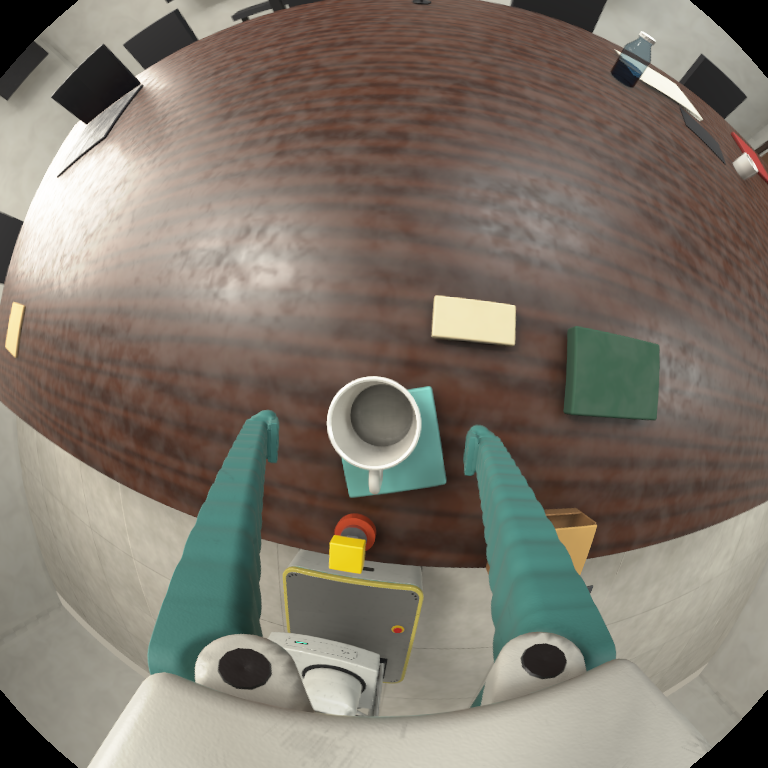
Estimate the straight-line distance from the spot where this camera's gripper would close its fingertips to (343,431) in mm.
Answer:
41

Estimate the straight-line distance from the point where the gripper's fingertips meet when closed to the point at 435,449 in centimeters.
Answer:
10.4

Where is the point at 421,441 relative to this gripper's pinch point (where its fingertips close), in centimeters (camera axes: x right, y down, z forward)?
(5.9, 1.3, 6.8)

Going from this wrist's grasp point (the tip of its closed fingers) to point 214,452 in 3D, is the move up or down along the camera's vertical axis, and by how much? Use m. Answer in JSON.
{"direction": "down", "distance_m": 0.047}

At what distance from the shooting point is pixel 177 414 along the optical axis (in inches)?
15.93

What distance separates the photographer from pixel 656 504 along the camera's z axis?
33.5 centimetres

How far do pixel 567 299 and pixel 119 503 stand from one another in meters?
2.374

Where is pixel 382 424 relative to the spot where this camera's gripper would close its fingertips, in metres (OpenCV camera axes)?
(0.010, -0.009, 0.066)

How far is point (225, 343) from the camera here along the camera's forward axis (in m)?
0.398

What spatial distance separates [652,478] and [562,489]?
20.2 cm

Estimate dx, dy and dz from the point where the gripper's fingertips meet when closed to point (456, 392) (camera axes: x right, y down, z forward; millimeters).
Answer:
(104, -48, 73)

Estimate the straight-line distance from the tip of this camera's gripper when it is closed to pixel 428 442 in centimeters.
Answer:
9.6

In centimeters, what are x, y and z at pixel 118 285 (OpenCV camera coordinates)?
(-56.9, -21.1, 42.7)

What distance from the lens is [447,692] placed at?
1082mm

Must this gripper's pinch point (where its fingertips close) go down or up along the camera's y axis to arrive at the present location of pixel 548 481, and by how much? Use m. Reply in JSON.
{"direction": "down", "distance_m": 0.079}

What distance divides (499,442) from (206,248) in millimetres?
521

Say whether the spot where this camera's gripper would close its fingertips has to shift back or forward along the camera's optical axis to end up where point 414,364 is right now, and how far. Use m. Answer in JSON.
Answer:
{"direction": "forward", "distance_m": 0.078}

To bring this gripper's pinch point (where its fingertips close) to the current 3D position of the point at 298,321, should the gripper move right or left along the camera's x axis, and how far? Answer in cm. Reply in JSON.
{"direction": "left", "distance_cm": 10.6}

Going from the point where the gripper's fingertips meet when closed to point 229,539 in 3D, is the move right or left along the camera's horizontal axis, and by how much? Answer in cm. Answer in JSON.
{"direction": "left", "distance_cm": 3.5}

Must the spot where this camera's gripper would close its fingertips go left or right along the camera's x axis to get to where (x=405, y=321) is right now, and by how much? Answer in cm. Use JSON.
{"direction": "right", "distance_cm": 4.0}
